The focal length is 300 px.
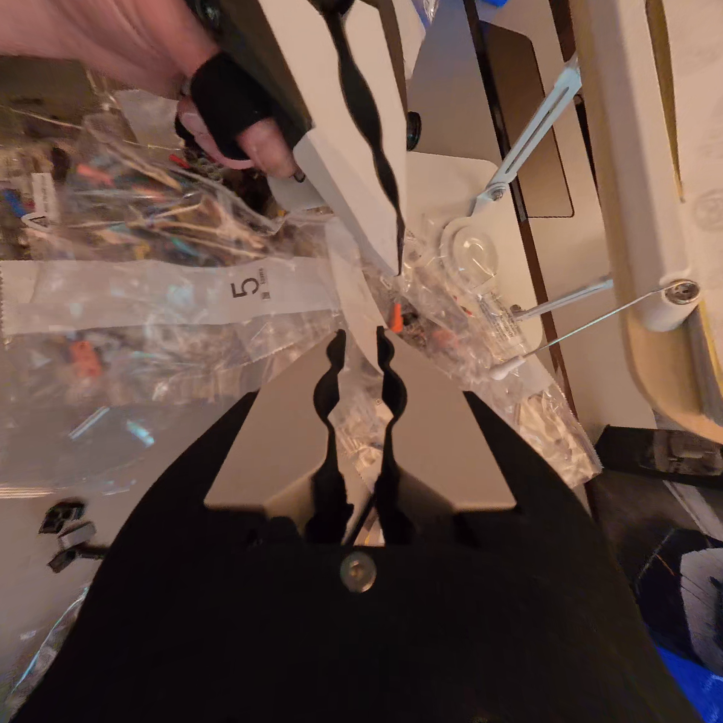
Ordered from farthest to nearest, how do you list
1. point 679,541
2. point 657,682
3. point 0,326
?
point 679,541, point 0,326, point 657,682

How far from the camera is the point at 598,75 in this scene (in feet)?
0.543

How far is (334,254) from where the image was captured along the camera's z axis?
18.5cm

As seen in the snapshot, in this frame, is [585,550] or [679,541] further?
[679,541]

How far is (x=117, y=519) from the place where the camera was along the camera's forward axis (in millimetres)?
189

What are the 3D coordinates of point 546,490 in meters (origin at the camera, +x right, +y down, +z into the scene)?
(0.040, 0.028, 0.067)

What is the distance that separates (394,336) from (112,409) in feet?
0.627

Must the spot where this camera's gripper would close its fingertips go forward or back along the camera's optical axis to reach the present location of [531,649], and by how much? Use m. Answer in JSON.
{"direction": "back", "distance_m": 0.111}

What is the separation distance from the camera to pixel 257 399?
90 mm

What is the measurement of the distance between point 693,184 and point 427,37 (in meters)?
0.352

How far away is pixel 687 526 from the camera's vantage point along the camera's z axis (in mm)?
281

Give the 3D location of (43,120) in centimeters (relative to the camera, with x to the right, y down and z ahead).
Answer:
(-20.1, -15.2, 19.2)

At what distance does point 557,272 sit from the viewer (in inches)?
15.04

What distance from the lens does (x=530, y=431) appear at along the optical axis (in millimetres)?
298

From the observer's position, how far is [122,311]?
6.93 inches

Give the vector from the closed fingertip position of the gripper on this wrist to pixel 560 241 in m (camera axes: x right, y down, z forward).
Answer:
(0.257, -0.141, 0.240)

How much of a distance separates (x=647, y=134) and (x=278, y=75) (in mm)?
166

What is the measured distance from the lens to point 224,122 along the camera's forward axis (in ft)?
0.371

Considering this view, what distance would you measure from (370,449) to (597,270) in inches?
15.93

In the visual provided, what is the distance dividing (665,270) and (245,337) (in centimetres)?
24.0

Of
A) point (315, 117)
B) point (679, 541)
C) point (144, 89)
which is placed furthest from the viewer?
point (679, 541)

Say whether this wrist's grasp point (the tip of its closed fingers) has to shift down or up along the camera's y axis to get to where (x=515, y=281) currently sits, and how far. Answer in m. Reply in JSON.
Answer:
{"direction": "up", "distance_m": 0.076}

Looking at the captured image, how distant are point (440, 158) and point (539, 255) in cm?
16.7

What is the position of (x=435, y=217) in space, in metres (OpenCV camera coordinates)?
(0.076, -0.148, 0.311)

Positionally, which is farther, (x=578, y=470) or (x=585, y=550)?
(x=578, y=470)

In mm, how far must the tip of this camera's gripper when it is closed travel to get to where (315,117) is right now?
86

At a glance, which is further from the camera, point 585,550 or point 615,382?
point 615,382
